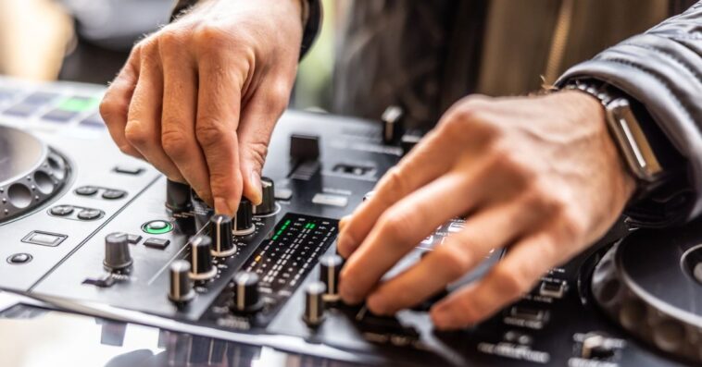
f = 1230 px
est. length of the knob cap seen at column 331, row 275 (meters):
0.019
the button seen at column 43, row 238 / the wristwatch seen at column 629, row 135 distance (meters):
0.259
